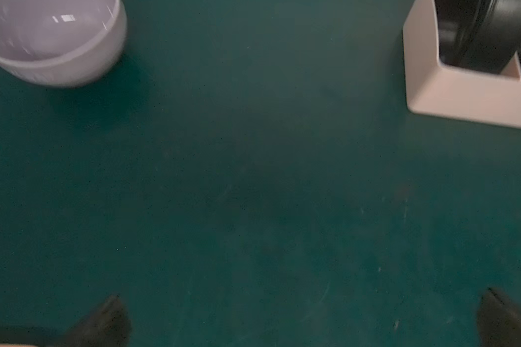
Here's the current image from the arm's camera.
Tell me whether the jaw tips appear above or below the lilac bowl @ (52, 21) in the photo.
below

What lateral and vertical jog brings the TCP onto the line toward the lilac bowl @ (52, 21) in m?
0.244 m left / 0.032 m up

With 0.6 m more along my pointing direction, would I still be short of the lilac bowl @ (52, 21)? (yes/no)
no

